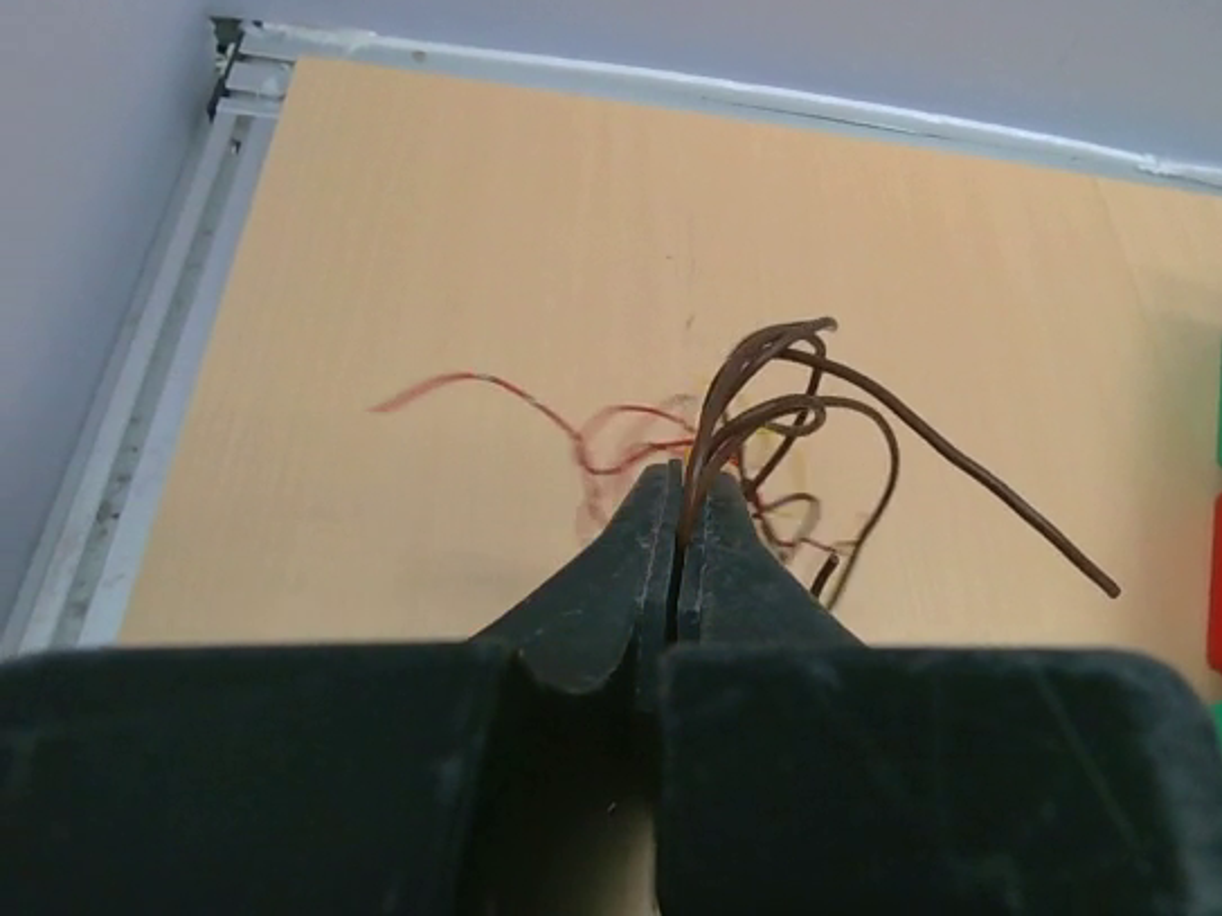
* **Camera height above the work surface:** 36 centimeters.
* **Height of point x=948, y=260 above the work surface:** 0 centimeters.
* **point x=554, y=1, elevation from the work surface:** 3 centimeters.
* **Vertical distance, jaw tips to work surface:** 23 centimeters.
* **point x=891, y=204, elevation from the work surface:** 0 centimeters.
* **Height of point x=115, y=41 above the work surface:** 5 centimeters.
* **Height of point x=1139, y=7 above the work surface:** 10 centimeters.
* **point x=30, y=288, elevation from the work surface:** 3 centimeters.
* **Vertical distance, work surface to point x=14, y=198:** 6 centimeters.
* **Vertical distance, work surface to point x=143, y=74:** 2 centimeters.
